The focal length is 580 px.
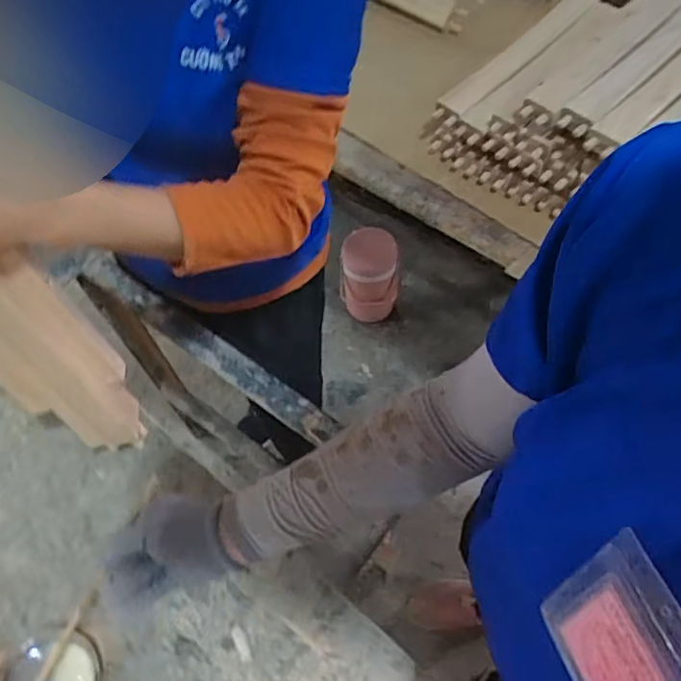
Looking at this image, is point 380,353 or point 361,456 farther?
point 380,353

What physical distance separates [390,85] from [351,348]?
27.32 inches

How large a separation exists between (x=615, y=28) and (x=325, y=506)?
91.1 cm

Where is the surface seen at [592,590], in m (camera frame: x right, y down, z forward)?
(0.105, 0.104, 0.242)

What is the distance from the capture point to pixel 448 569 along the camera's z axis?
1330mm

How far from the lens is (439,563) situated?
4.382 ft

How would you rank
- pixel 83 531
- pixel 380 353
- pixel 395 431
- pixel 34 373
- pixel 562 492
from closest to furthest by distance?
1. pixel 562 492
2. pixel 395 431
3. pixel 34 373
4. pixel 83 531
5. pixel 380 353

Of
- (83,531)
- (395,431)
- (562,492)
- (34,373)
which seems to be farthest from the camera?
(83,531)

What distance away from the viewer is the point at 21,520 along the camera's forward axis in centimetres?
62.6

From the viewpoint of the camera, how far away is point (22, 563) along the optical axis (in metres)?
0.604

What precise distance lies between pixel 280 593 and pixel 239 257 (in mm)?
329

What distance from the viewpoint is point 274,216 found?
1.624ft

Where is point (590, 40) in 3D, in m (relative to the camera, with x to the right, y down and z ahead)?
(0.394, -0.473, 0.917)

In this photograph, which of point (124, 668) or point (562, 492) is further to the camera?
point (124, 668)

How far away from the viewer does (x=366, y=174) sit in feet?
3.088

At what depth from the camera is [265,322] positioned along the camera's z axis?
792 millimetres

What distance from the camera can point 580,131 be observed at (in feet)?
2.608

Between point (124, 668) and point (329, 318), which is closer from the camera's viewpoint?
point (124, 668)

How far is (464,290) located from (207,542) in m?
1.419

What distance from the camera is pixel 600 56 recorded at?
2.808ft

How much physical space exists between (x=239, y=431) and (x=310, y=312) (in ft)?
1.584

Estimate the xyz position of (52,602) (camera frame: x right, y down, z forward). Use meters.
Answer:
(-0.290, 0.264, 0.585)

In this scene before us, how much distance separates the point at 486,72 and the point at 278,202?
653 mm
